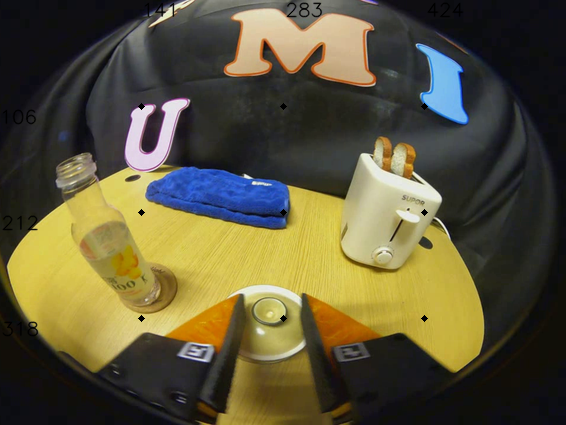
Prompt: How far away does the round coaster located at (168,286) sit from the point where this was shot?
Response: The depth of the round coaster located at (168,286) is 18.2 cm.

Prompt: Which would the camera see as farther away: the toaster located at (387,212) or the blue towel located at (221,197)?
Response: Checking the toaster located at (387,212) against the blue towel located at (221,197), the farther from the camera turns out to be the blue towel.

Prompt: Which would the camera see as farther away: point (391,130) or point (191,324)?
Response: Between point (391,130) and point (191,324), the more distant from the lens is point (391,130).

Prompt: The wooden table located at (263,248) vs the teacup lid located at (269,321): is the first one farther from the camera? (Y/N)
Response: Y

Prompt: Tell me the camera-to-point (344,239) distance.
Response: The camera sees point (344,239) at a depth of 28.0 cm.

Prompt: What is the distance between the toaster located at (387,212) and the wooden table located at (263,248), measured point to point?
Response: The vector from the toaster located at (387,212) to the wooden table located at (263,248) has a length of 18.7 cm.

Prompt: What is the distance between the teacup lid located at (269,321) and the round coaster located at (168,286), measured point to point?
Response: The actual distance between the teacup lid located at (269,321) and the round coaster located at (168,286) is close to 14.5 cm.

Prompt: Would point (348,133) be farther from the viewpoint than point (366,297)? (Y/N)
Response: Y

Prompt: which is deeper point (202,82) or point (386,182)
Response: Out of point (202,82) and point (386,182), the one further from the camera is point (202,82).

